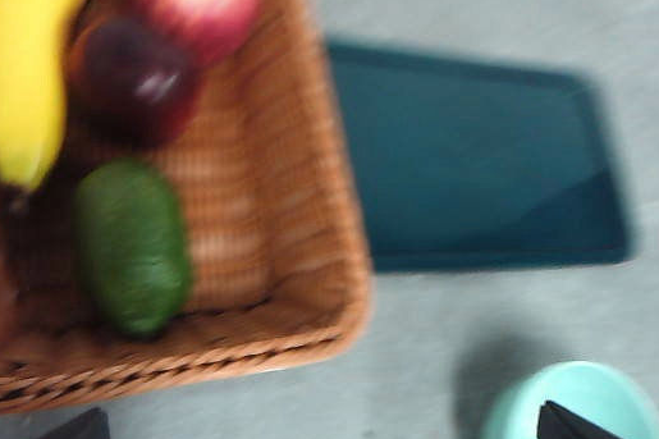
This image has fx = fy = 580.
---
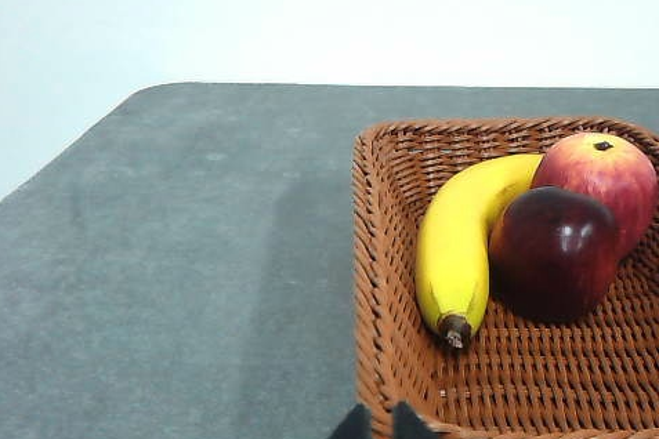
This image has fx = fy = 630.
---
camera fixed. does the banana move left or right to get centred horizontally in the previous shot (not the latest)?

right

